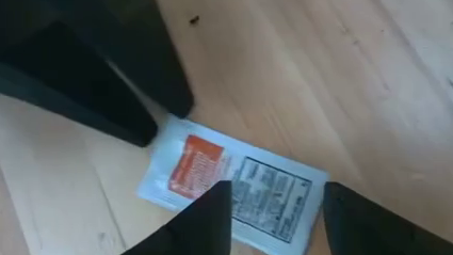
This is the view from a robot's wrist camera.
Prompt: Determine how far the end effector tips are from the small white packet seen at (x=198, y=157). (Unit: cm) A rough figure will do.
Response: 3

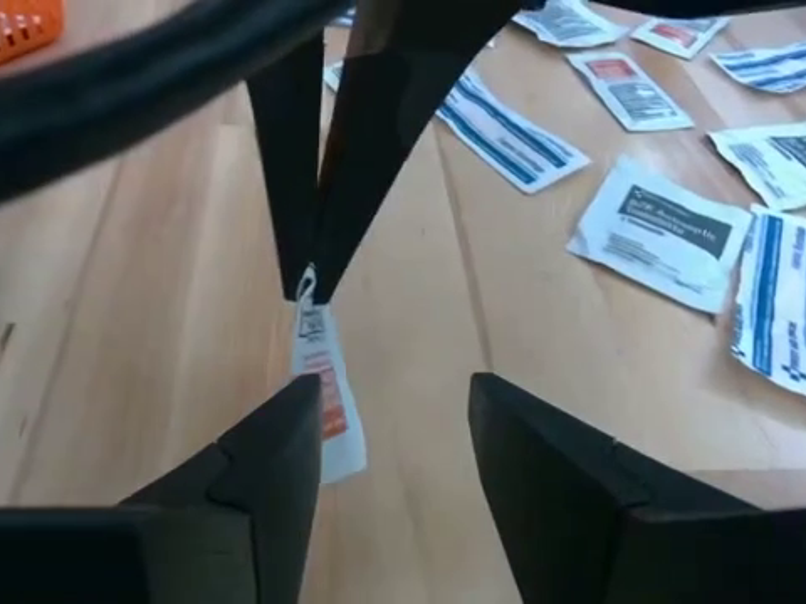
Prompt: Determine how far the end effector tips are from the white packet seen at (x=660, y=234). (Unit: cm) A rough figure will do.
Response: 14

